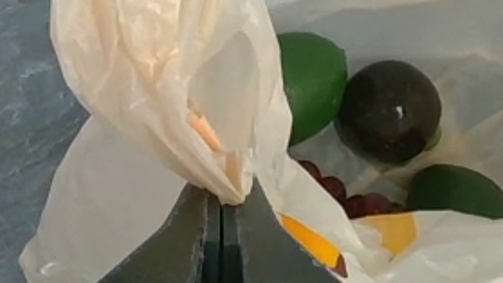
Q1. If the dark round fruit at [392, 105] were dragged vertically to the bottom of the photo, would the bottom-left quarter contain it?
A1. No.

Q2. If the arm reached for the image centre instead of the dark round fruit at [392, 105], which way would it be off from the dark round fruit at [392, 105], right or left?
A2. Left.

